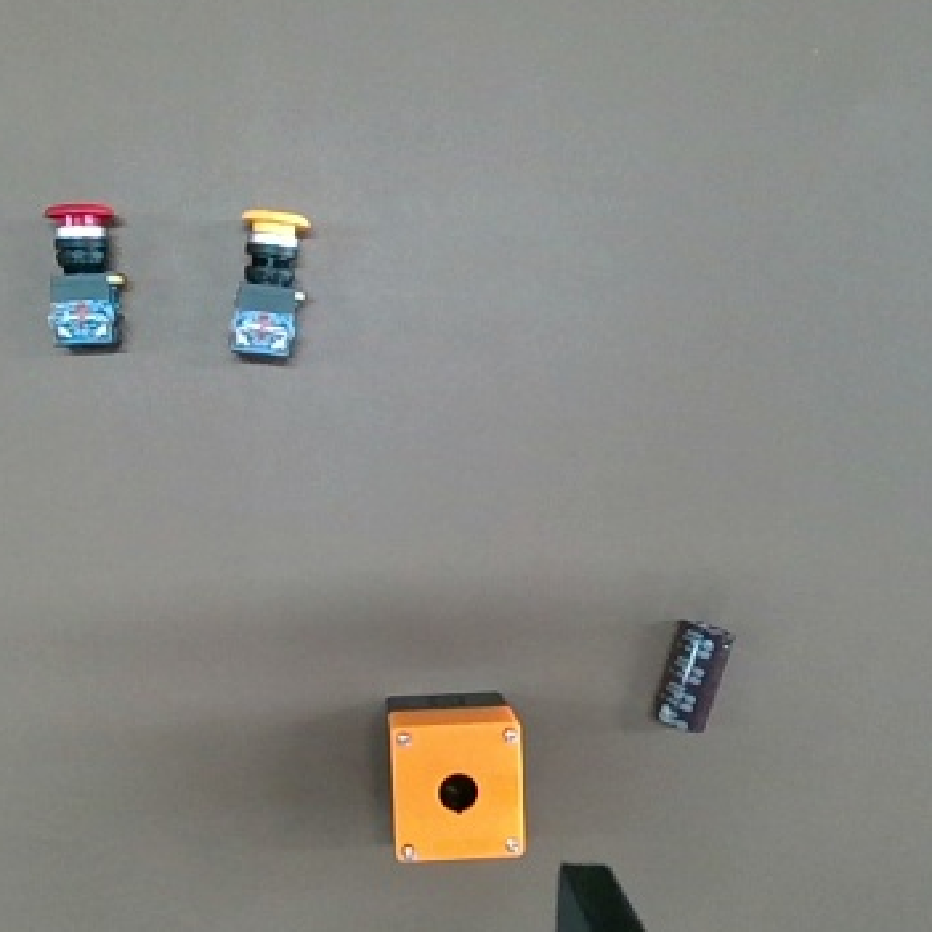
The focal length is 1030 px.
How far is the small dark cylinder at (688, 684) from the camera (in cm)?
61.2
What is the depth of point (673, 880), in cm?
64.4
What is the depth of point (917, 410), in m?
0.610
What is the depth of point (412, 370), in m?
0.608
